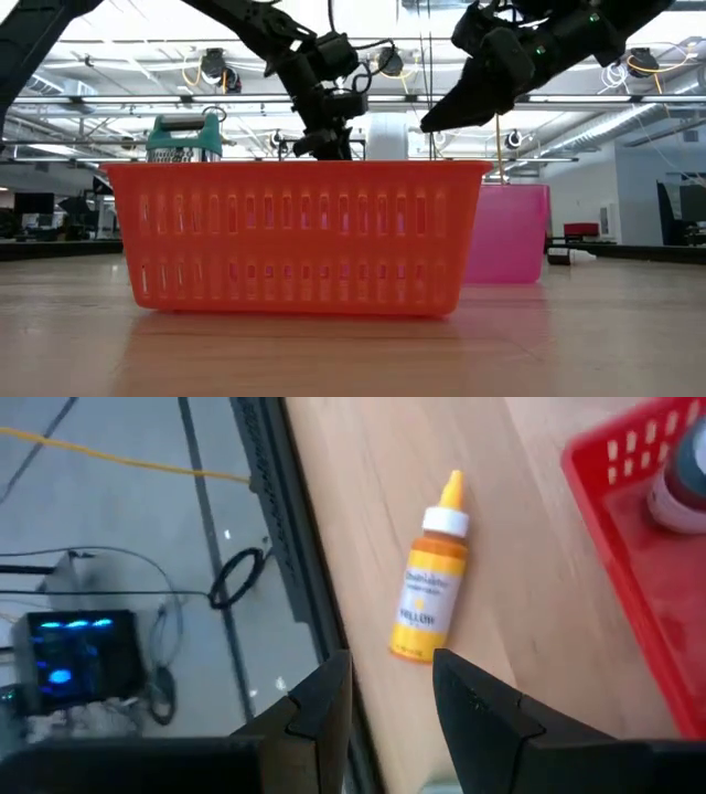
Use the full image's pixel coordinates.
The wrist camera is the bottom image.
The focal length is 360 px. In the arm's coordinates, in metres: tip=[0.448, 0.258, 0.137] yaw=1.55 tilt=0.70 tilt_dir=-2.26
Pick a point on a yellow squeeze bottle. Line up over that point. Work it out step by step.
Yellow squeeze bottle: at (428, 586)
Where the gripper would land: (491, 639)
Gap right in the picture ≈ -0.025 m
Gap up in the picture ≈ 0.031 m
Picture right, in the arm's axes = (cos(yaw), sin(yaw)) = (cos(1.55), sin(1.55)) = (0.021, 1.000)
Picture up, in the arm's axes = (-sin(yaw), cos(yaw)) = (-1.000, 0.021)
Move = gap right × picture right + gap up × picture up = -0.025 × (0.021, 1.000) + 0.031 × (-1.000, 0.021) = (-0.032, -0.024) m
Goal = tip + move = (0.448, 0.258) + (-0.032, -0.024) = (0.416, 0.234) m
Distance to move = √((-0.032)² + (-0.024)²) = 0.040 m
Lined up already (within 0.02 m)? 0.040 ≥ 0.02, so no
